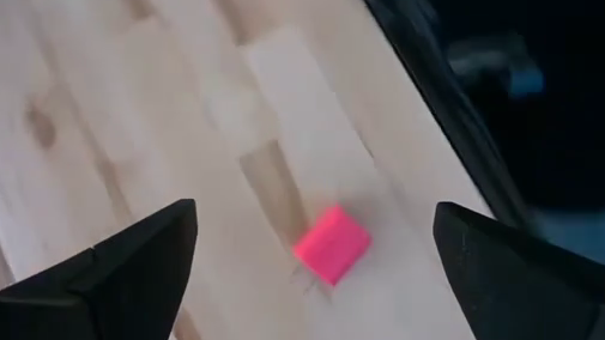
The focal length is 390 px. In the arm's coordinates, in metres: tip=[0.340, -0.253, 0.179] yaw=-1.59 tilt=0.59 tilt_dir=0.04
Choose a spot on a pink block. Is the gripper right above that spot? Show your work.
Pink block: pixel (332, 243)
Going straight down, the gripper lands at: (307, 241)
Gap right in the picture ≈ 0.015 m
Gap up in the picture ≈ -0.001 m
Picture right, in the arm's axes = (cos(yaw), sin(yaw)) = (cos(-1.59), sin(-1.59)) = (-0.019, -1.000)
Picture up, in the arm's axes = (-sin(yaw), cos(yaw)) = (1.000, -0.019)
Move = gap right × picture right + gap up × picture up = 0.015 × (-0.019, -1.000) + (-0.001) × (1.000, -0.019) = (-0.001, -0.015) m
New position = tip + move = (0.340, -0.253) + (-0.001, -0.015) = (0.339, -0.268) m
Length of the move = √((-0.001)² + (-0.015)²) = 0.015 m
Lined up (within 0.02 m)? 0.015 < 0.02, so yes
